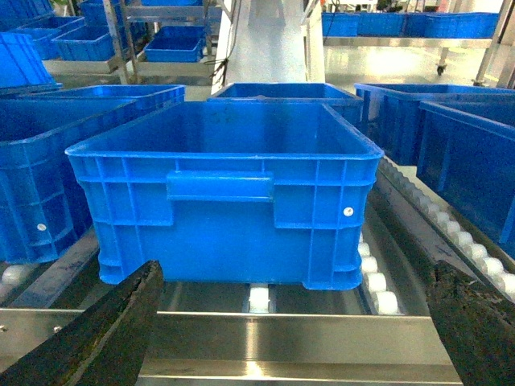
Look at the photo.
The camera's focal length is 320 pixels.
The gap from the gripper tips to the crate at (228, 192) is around 214 millimeters.
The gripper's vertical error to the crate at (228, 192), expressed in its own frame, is 78 millimeters down.
